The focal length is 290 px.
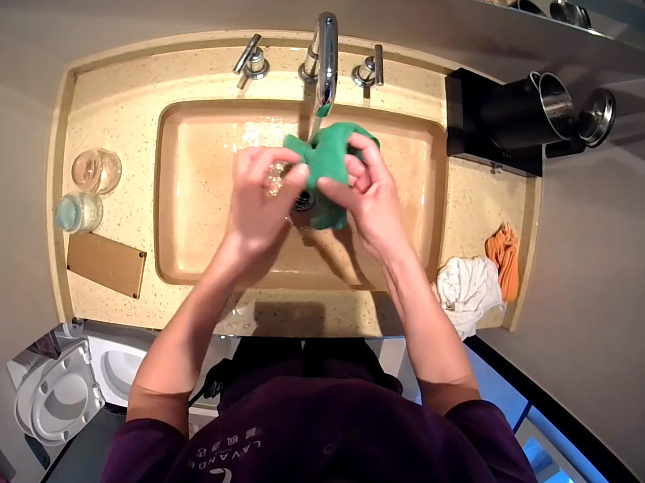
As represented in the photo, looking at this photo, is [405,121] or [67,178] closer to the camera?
[67,178]

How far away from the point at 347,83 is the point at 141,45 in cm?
40.2

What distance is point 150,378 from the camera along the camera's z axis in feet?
0.926

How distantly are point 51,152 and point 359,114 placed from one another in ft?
2.211

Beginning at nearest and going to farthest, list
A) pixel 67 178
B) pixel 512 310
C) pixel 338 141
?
1. pixel 338 141
2. pixel 67 178
3. pixel 512 310

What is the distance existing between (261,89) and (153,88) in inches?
8.34

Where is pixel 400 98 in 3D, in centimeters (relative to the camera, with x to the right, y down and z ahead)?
(15.7, -27.9, 50.4)

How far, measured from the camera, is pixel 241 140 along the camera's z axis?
576 mm

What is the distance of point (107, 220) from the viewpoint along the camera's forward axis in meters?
0.454

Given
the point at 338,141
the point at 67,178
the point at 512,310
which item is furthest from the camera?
the point at 512,310

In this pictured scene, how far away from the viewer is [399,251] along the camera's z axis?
340 millimetres

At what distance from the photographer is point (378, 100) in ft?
1.638

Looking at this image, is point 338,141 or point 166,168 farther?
point 166,168

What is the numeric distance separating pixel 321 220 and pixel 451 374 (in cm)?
29.8

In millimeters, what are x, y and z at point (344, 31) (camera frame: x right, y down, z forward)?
(50, -384, 427)

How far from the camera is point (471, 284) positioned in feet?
1.790

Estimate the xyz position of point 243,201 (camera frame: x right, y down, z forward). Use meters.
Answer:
(-0.085, -0.044, 0.302)

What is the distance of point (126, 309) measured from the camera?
48.5cm

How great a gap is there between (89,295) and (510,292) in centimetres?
94.0

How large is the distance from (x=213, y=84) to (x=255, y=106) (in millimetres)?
123

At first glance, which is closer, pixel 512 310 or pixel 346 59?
pixel 346 59

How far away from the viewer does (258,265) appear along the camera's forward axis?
61.0cm

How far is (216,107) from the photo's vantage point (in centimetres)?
54.1
